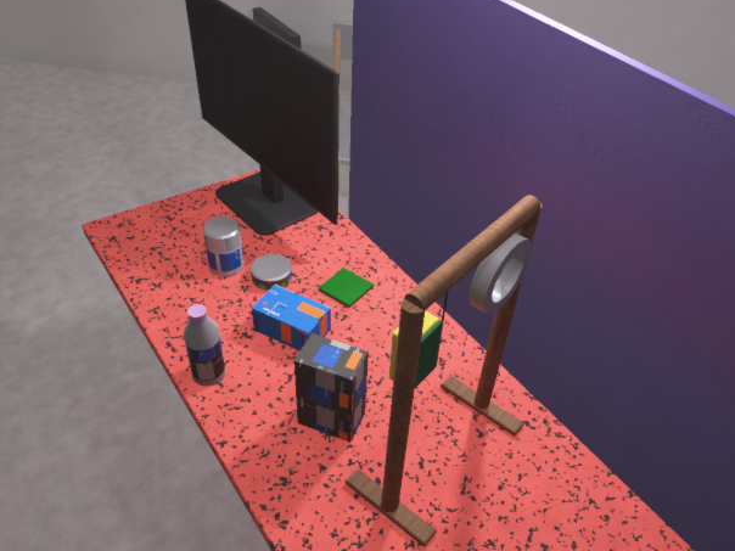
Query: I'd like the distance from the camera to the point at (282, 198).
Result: 5.2 feet
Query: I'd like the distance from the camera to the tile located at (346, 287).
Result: 4.5 feet
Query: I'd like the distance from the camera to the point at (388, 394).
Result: 3.9 feet
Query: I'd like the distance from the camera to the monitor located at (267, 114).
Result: 4.6 feet
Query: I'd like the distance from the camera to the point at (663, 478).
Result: 4.2 feet
